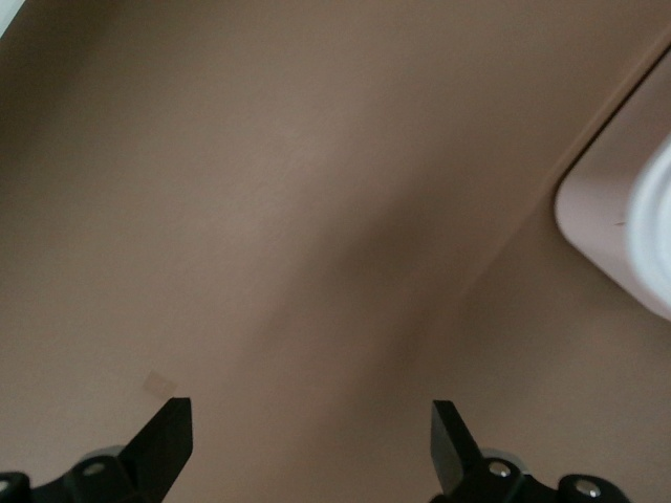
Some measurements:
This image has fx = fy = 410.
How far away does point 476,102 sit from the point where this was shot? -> 14.1 inches
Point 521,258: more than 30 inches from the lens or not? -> No
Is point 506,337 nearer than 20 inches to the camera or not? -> Yes
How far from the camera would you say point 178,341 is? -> 15.1 inches
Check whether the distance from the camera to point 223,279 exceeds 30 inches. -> No
